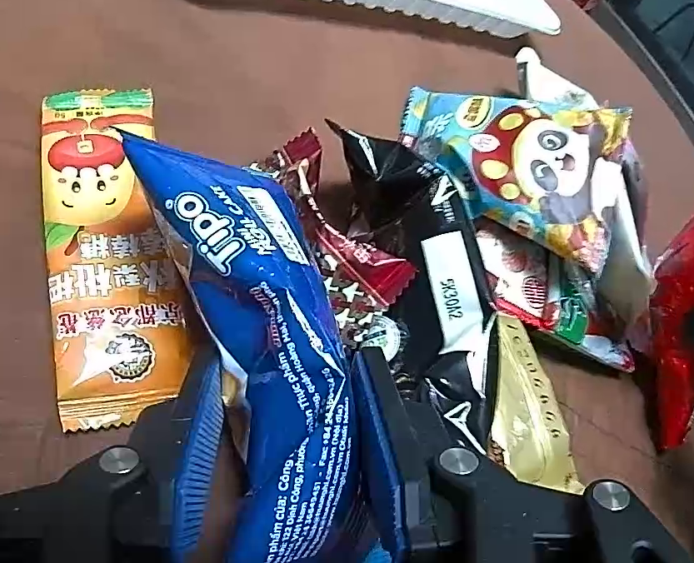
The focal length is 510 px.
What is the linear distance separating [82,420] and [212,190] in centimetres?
7.0

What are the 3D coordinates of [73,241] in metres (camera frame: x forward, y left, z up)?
(0.139, 0.081, 0.011)

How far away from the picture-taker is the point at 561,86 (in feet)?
0.867

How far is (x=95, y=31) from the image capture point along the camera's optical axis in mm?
195

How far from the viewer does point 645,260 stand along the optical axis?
18.7 centimetres

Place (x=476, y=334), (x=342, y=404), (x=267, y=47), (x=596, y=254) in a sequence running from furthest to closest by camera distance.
(x=267, y=47)
(x=596, y=254)
(x=476, y=334)
(x=342, y=404)

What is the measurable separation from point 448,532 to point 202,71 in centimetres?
20.5

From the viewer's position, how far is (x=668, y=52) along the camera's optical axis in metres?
2.165

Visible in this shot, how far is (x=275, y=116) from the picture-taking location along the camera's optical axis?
0.692ft

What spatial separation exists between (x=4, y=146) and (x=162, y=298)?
0.087 m

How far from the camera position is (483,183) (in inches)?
7.62

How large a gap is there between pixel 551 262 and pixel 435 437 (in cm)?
13.7

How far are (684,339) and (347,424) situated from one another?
169 mm

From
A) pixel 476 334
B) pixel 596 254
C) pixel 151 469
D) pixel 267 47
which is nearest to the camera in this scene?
pixel 151 469

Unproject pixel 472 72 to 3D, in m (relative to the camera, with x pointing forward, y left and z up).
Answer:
(0.292, -0.080, 0.126)

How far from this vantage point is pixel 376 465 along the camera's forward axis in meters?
0.088

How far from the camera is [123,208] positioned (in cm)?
15.0

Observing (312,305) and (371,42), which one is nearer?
(312,305)

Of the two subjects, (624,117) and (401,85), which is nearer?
(624,117)

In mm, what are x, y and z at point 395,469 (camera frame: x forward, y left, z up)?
(79, -8, -30)

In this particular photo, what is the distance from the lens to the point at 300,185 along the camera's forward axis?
5.96 inches

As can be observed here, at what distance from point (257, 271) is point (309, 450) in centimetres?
3.8

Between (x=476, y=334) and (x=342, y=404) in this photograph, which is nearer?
(x=342, y=404)
